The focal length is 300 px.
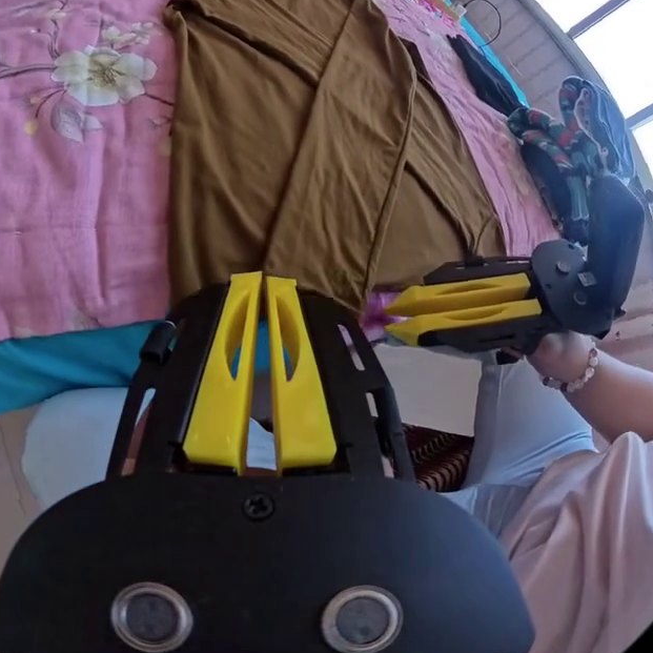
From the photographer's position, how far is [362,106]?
0.900 feet

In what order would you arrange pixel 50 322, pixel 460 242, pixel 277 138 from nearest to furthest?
1. pixel 50 322
2. pixel 277 138
3. pixel 460 242

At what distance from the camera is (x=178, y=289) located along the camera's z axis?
18.4 cm

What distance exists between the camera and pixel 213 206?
188 millimetres

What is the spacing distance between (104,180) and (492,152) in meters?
0.630

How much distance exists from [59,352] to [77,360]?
0.050 feet

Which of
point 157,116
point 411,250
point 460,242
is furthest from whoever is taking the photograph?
point 460,242

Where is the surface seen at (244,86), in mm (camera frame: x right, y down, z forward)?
(-69, -221, 208)

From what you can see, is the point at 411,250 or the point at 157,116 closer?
the point at 157,116

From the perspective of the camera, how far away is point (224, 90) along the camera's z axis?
19.6 cm

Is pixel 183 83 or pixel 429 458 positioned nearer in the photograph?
pixel 183 83

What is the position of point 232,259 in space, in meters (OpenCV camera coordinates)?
(-0.066, -0.047, 0.198)

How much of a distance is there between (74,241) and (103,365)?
0.319ft

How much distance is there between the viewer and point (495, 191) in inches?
17.17

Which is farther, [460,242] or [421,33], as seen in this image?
[421,33]

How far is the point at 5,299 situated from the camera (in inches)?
4.69

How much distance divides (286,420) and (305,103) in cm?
29.4

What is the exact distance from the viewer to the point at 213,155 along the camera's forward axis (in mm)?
187

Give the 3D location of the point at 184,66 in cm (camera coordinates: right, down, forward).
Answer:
(-11.7, -22.6, 17.2)

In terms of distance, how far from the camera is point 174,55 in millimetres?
170

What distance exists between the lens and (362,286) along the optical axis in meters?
0.259

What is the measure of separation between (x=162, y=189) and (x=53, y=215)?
3.25 inches

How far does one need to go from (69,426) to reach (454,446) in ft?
1.658
